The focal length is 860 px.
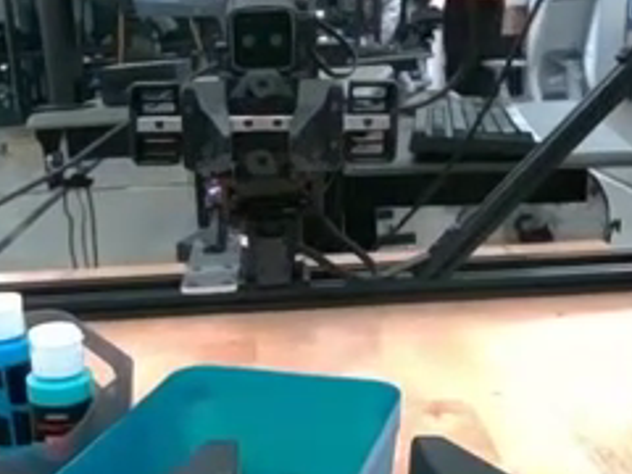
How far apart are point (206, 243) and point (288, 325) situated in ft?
0.653

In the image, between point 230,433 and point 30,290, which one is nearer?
point 230,433

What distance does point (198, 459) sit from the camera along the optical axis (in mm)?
97

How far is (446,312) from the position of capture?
2.414 feet

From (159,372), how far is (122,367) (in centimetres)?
19.4

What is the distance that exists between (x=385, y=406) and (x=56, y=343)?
168 millimetres

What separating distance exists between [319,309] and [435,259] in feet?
0.362

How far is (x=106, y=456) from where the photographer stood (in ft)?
1.268

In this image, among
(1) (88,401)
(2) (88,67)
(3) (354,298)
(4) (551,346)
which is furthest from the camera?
(2) (88,67)

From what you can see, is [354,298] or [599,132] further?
[599,132]

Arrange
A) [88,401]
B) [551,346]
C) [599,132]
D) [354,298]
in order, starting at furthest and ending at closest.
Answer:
[599,132]
[354,298]
[551,346]
[88,401]

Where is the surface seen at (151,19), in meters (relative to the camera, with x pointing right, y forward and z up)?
(-0.223, 1.159, 0.289)

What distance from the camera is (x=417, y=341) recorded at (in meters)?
0.675

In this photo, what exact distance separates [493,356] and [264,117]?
243 millimetres

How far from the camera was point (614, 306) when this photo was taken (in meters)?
0.735

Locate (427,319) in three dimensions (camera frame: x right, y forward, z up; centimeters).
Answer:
(9.2, 72.3, -7.1)

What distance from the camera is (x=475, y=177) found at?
105.6 centimetres

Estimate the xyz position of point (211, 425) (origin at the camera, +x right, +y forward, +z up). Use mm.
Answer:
(-56, 452, -102)

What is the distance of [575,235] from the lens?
103.0 cm

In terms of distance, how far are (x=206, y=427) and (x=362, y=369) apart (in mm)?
191

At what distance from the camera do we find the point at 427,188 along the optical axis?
106.6 cm

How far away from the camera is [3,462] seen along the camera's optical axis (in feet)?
1.273

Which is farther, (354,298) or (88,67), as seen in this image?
(88,67)
